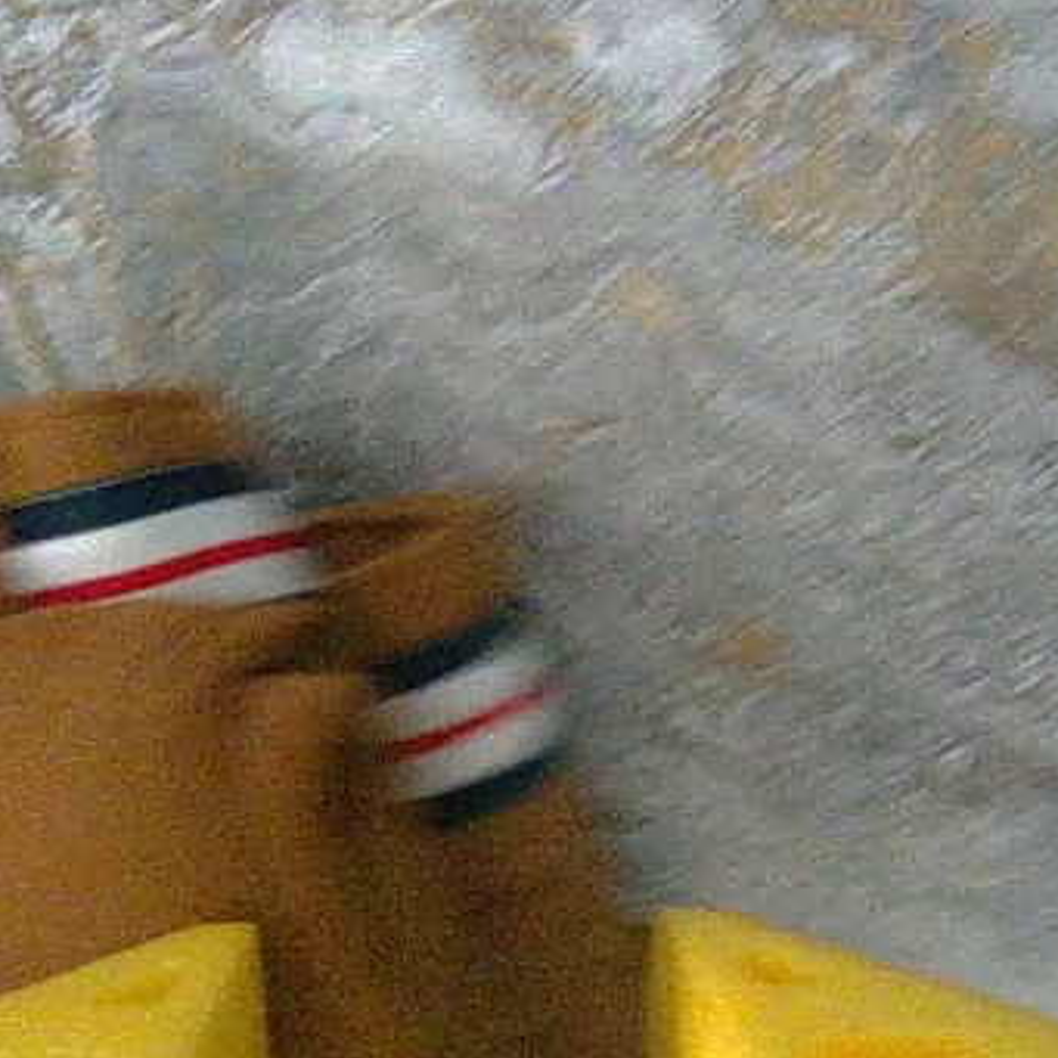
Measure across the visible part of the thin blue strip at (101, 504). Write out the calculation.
Real size: about 2.8 cm
Edges: (5, 525), (248, 474)
Size in the image = sqrt((248 - 5)^2 + (525 - 474)^2) = 248 px
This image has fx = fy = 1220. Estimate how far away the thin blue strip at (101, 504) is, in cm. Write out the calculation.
Distance = focal length * real size / size in the image = 1220 * 2.8 / 248 = 13.8 cm
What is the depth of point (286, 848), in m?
0.116
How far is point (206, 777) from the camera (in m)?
0.120
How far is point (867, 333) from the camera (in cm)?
12.3
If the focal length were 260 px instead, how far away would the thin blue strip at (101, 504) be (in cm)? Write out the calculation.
Distance = focal length * real size / size in the image = 260 * 2.8 / 248 = 2.9 cm
